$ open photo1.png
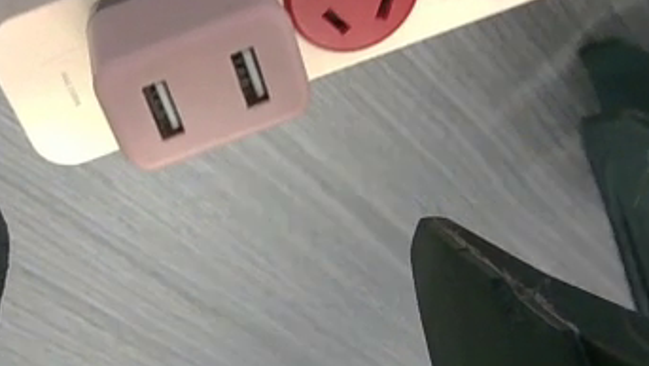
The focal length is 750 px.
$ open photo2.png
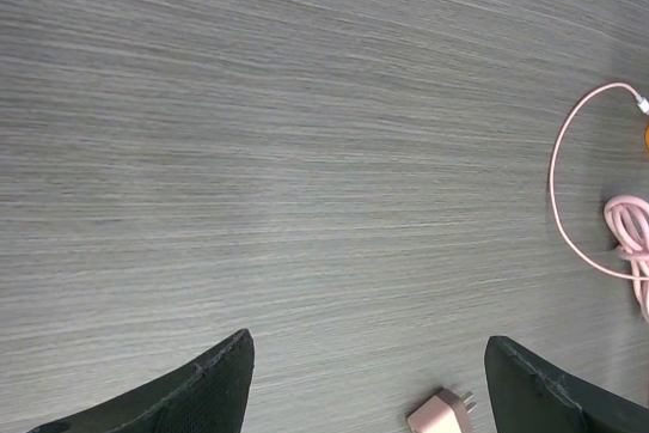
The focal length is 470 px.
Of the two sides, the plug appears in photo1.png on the left.
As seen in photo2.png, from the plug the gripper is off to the left.
